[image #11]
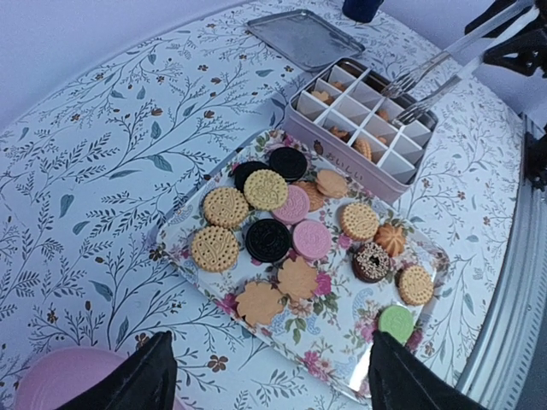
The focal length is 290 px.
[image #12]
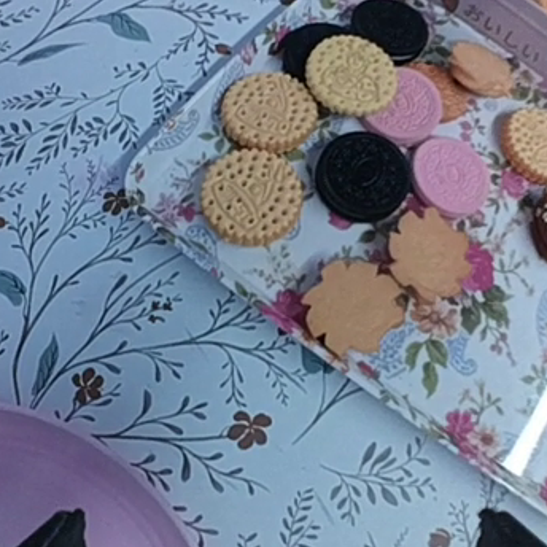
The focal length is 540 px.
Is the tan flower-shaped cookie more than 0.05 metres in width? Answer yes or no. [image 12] No.
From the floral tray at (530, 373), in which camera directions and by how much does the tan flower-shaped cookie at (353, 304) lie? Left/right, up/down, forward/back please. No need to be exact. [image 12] Left by 0.09 metres / up by 0.04 metres / back by 0.01 metres.
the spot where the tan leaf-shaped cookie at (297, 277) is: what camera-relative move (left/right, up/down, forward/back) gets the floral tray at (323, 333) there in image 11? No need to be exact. Left by 0.03 metres / up by 0.06 metres / forward by 0.01 metres.
